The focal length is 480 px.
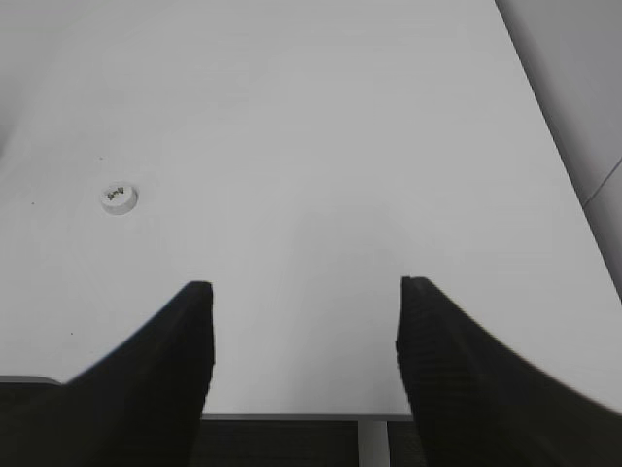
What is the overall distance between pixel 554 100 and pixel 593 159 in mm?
99

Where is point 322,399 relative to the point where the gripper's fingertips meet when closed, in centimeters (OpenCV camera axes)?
(0.7, 10.1, 20.9)

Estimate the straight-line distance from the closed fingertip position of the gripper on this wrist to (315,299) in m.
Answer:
0.26

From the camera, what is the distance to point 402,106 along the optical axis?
50.6 centimetres

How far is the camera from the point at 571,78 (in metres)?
0.50

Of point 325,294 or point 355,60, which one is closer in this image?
point 325,294

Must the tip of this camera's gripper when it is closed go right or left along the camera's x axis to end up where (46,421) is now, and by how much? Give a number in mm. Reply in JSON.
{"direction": "left", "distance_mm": 35}

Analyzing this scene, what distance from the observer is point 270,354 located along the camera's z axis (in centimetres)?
34.8

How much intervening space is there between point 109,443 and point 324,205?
370mm

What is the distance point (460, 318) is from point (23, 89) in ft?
1.81

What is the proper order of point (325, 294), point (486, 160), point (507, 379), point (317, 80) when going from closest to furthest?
point (507, 379) → point (325, 294) → point (486, 160) → point (317, 80)

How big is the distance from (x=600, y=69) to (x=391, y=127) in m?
0.20

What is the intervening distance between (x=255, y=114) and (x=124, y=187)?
150 millimetres

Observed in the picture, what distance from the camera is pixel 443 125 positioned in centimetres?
49.1

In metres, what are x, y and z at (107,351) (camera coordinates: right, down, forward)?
(-0.149, 0.098, 0.348)

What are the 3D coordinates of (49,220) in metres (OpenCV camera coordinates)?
(-0.226, 0.004, 0.411)

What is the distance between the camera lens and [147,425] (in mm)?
74

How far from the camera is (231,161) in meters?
0.46

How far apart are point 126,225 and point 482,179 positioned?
1.064 ft

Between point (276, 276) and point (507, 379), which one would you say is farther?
point (276, 276)

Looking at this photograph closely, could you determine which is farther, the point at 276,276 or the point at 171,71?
the point at 171,71

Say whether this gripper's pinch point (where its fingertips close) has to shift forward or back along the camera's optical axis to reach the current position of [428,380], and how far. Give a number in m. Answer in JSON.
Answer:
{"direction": "back", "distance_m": 0.023}

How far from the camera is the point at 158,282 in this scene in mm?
380

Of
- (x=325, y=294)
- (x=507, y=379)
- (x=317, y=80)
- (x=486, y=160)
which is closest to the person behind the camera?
(x=507, y=379)

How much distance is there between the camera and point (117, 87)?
512 millimetres

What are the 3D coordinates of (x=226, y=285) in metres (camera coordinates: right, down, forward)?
(-0.069, 0.056, 0.379)

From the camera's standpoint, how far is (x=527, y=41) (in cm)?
59.9
